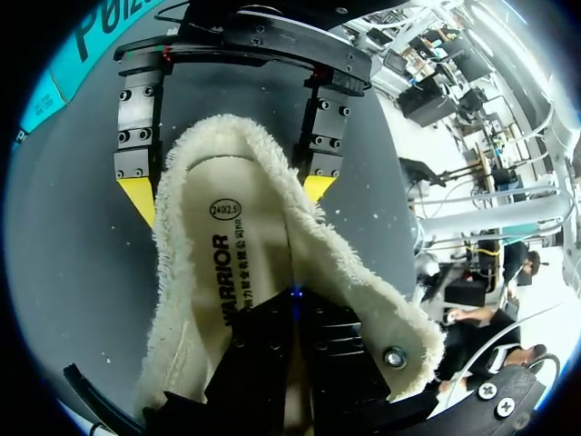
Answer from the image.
Q1. Roughly how far is pixel (437, 101) from the printed insole @ (222, 263) in the actual scene?
A1. 207.9cm.

Q2. Is the printed insole @ (222, 263) out past 20cm from the camera?
A2. No.

Q3. Please report the distance between the lens and pixel (273, 113).
A3. 14.5cm.

Q4. Which of pixel (243, 103) and pixel (437, 101) is at the greater distance from the camera?
A4. Pixel (437, 101).

Q5. Can you tell me whether pixel (239, 215) or pixel (363, 272) is closer to the camera?
A5. Pixel (363, 272).

Q6. Depth to pixel (261, 84), please.
A6. 14.4cm.

Q7. What's the depth to pixel (312, 183)?
A7. 10.6cm.

Q8. How much is the distance from pixel (363, 272) to pixel (312, 183)?
A8. 5.6cm.

